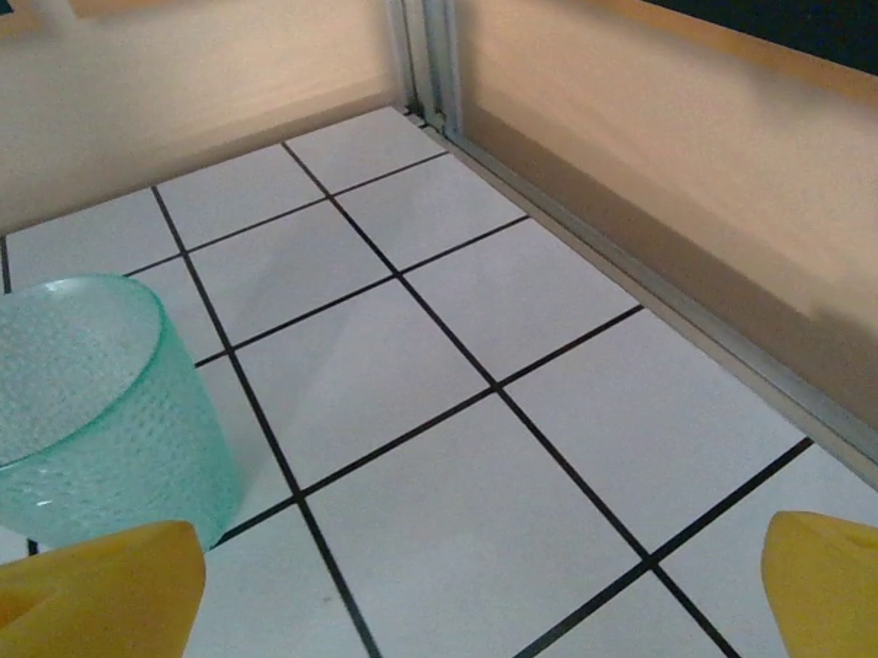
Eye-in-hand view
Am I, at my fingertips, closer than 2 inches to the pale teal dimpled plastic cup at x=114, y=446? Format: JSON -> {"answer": false}
